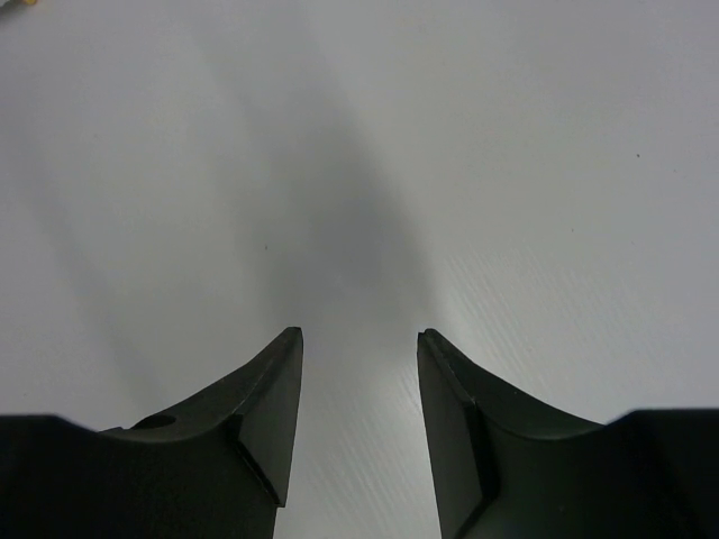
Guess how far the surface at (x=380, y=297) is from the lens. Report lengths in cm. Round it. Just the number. 28
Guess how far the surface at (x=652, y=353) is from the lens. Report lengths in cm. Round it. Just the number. 27
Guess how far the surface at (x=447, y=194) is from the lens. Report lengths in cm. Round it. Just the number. 28
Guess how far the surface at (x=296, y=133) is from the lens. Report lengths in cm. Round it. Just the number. 28
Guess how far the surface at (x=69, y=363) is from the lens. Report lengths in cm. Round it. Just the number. 28
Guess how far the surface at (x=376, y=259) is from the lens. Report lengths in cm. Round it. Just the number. 28
